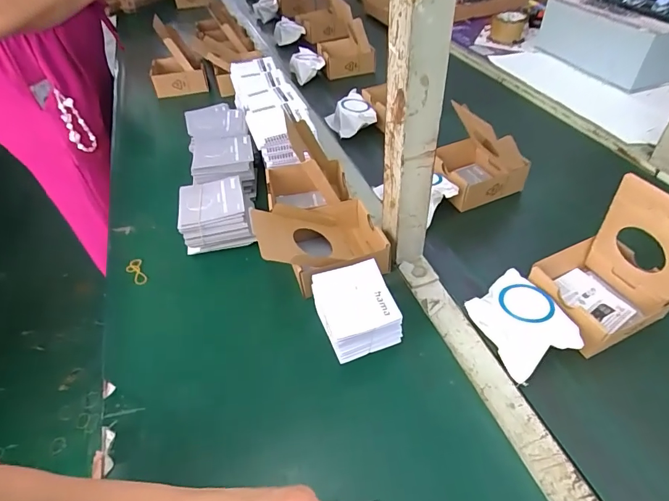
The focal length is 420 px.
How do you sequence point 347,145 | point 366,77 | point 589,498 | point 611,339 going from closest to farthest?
point 589,498
point 611,339
point 347,145
point 366,77

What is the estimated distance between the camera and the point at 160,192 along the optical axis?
1.180 m

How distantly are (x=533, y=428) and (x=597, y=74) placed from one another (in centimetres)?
77.1

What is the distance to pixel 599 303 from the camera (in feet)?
1.538

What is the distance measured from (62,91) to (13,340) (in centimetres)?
94.7

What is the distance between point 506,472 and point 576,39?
859 millimetres

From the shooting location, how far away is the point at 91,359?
126.1 centimetres

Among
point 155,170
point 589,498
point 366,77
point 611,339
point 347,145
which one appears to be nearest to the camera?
point 589,498

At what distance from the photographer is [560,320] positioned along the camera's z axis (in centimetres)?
42.0

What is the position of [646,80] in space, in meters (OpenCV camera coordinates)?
(0.586, -0.319, 0.784)

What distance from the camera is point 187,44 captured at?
895 millimetres

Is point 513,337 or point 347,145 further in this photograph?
point 347,145

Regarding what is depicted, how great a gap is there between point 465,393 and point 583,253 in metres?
0.224

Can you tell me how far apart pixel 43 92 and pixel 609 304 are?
973 millimetres

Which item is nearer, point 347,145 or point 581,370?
point 581,370

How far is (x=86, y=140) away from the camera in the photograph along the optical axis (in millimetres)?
855

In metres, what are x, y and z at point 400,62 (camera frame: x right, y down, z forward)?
(0.058, -0.166, 0.368)

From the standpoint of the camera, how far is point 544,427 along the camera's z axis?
0.381 metres

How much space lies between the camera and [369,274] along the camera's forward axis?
43.9 centimetres

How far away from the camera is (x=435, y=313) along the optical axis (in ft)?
1.558

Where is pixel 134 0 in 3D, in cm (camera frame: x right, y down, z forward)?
(-62.1, -77.6, 129.5)

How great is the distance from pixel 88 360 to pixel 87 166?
26.22 inches
